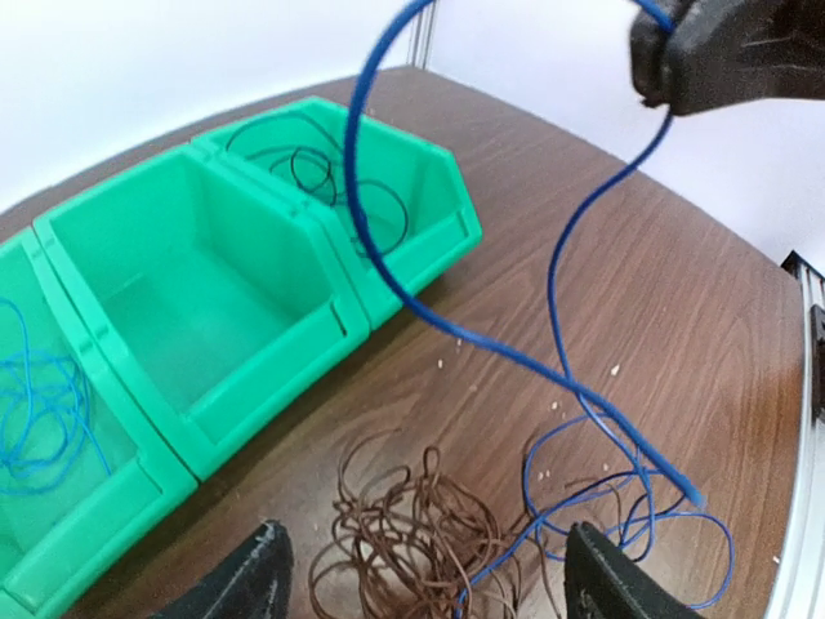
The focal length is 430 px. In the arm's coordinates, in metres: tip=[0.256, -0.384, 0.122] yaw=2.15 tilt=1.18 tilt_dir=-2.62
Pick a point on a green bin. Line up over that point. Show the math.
Green bin: pixel (210, 289)
Going straight down, the gripper lands at: (393, 598)
Gap right in the picture ≈ -0.134 m
Gap up in the picture ≈ 0.174 m
Picture right, in the arm's axes = (cos(yaw), sin(yaw)) = (cos(2.15), sin(2.15)) = (-0.547, 0.837)
Picture up, in the arm's axes = (-sin(yaw), cos(yaw)) = (-0.837, -0.547)
Move = gap right · picture right + gap up · picture up = -0.134 · (-0.547, 0.837) + 0.174 · (-0.837, -0.547) = (-0.072, -0.207) m
Goal = tip + move = (0.256, -0.384) + (-0.072, -0.207) = (0.184, -0.591) m
Distance to move = √((-0.072)² + (-0.207)²) = 0.219 m
Lined up before the move (within 0.02 m)? 0.219 ≥ 0.02, so no
